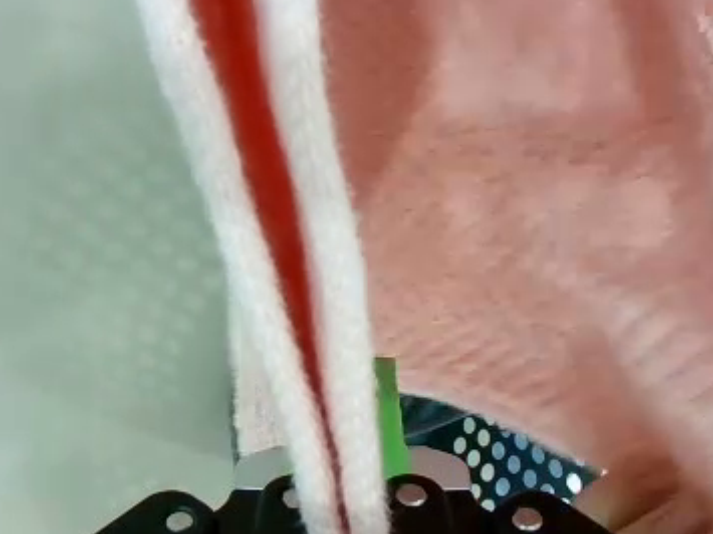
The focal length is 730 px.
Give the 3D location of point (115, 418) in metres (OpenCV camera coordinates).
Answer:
(-0.190, 0.122, 0.547)

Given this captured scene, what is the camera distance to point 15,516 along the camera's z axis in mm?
547

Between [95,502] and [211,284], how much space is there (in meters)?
0.220

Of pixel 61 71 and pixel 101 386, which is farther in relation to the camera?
pixel 101 386

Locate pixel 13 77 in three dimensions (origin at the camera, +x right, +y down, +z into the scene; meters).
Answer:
(-0.232, -0.127, 0.442)

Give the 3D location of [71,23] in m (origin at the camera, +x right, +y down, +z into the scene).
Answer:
(-0.191, -0.163, 0.444)

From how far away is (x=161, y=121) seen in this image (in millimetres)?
486

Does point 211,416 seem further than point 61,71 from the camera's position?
Yes

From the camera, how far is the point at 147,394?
1.803 feet

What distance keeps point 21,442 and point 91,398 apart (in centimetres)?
7.3

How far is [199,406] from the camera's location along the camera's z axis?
1.861ft

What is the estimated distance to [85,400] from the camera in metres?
0.534

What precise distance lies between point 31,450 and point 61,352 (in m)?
0.094

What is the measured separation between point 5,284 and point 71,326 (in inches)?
2.33

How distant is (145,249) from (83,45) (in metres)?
0.154

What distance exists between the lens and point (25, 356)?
1.664 feet

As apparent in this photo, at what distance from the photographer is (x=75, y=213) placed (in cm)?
48.7

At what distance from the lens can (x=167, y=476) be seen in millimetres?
580

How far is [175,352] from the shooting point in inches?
21.48

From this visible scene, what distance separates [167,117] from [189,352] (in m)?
0.182
